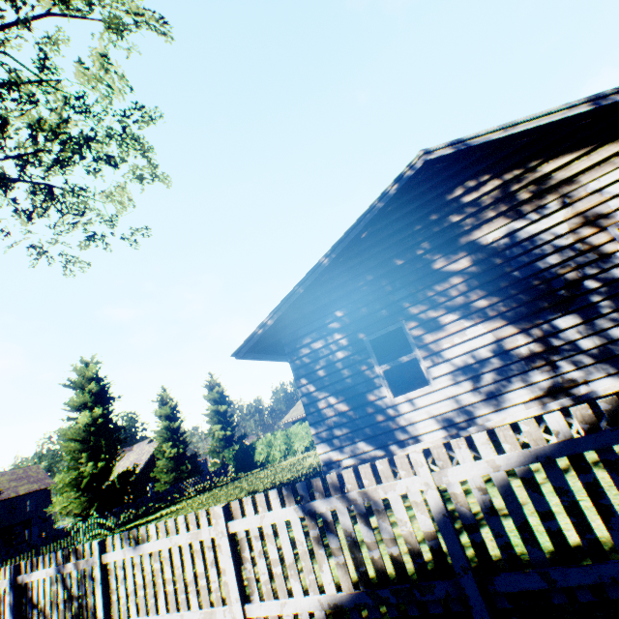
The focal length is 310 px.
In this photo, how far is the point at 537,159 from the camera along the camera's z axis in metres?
6.39

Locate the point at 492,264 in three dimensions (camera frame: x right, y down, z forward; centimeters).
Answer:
(380, -93, 641)

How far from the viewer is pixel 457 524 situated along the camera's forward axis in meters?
4.41

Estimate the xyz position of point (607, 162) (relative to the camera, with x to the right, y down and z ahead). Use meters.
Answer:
(5.63, -2.78, 5.84)

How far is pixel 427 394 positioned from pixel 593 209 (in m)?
4.70

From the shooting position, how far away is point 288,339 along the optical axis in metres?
8.28

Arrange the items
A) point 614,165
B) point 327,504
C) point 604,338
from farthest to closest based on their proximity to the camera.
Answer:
point 614,165 > point 604,338 > point 327,504

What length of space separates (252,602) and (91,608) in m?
2.98

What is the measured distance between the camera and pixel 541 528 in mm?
3564

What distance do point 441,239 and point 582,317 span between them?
296 cm

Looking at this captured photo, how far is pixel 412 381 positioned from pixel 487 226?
11088mm

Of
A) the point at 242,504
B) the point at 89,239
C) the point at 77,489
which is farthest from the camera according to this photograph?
the point at 77,489

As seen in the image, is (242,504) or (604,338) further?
(242,504)

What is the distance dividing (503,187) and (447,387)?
440cm

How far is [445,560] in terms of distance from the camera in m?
2.66

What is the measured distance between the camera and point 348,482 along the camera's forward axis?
3.14 m

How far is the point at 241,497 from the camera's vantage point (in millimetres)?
14500

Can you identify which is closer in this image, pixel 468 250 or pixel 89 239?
pixel 468 250

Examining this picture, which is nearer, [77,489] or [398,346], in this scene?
[398,346]

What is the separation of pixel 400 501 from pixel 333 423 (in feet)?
14.9

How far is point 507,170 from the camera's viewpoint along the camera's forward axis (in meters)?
6.60

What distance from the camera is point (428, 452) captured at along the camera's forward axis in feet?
21.0

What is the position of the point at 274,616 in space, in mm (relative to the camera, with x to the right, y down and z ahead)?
(-370, 3223, 3248)
